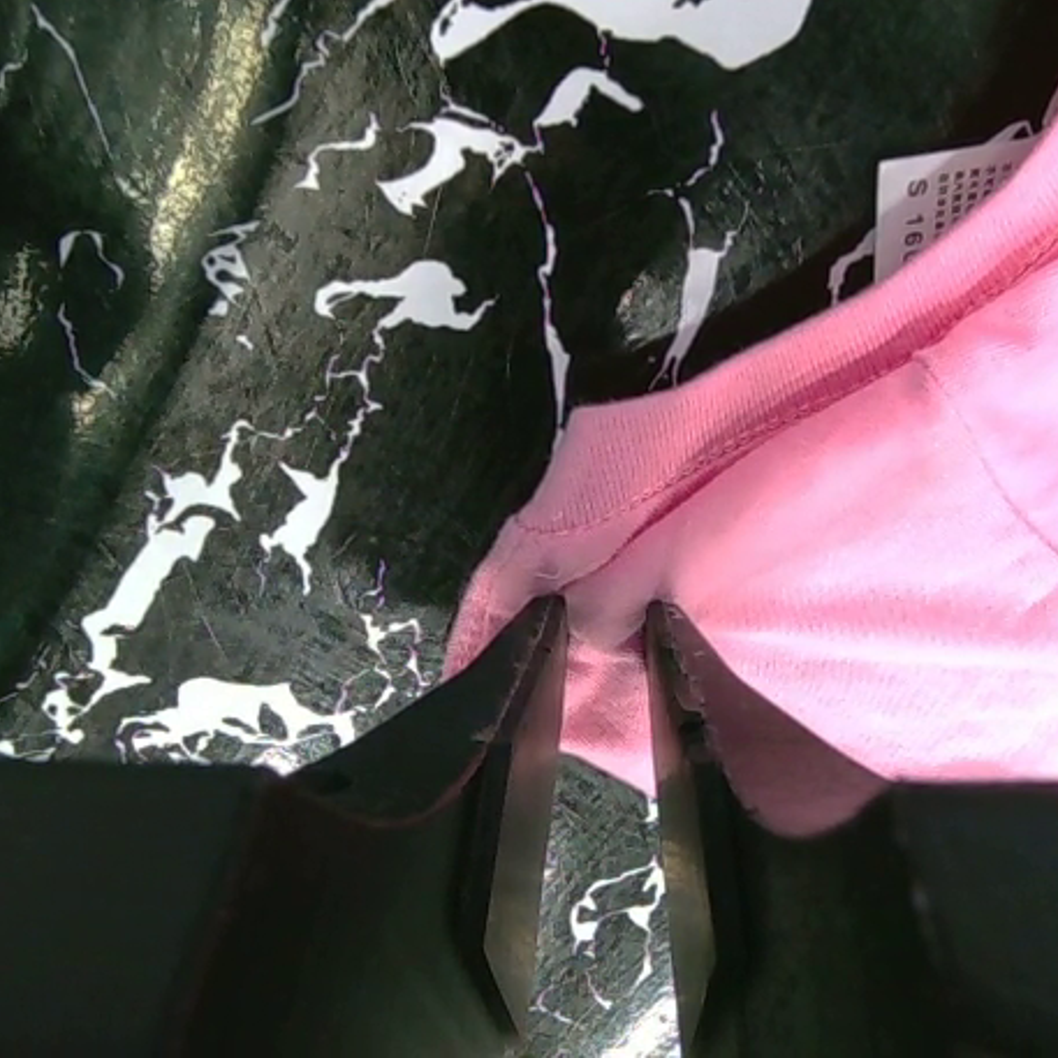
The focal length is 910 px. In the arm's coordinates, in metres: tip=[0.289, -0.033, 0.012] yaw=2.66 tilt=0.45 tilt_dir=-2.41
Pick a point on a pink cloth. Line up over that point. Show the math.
Pink cloth: pixel (1005, 519)
Where the gripper would land: (598, 627)
Gap right in the image ≈ 0.066 m
Gap up in the image ≈ 0.019 m
Image right, in the arm's axes = (cos(yaw), sin(yaw)) = (cos(2.66), sin(2.66)) = (-0.886, 0.463)
Image up, in the arm's axes = (-sin(yaw), cos(yaw)) = (-0.463, -0.886)
Move = gap right × image right + gap up × image up = 0.066 × (-0.886, 0.463) + 0.019 × (-0.463, -0.886) = (-0.067, 0.014) m
New position = tip + move = (0.289, -0.033) + (-0.067, 0.014) = (0.222, -0.019) m
Distance to move = √((-0.067)² + 0.014²) = 0.068 m
Already lined up (within 0.02 m)? 0.068 ≥ 0.02, so no
